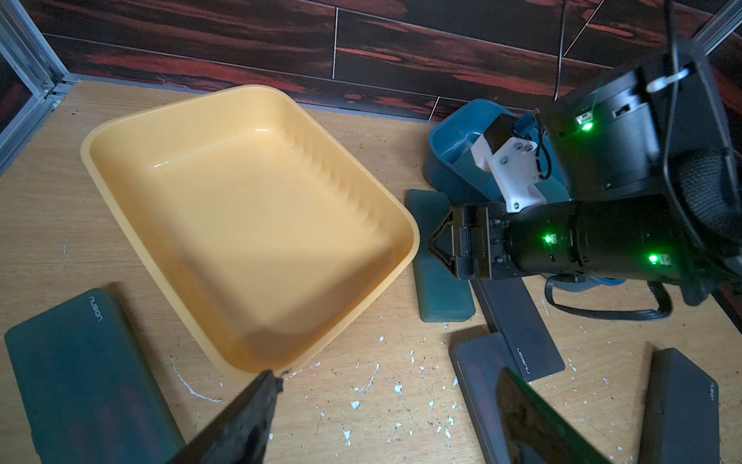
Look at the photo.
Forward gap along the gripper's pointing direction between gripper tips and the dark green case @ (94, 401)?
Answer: 76 millimeters
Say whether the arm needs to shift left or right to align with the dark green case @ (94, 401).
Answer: left
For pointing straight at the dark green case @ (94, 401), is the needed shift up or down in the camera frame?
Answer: down
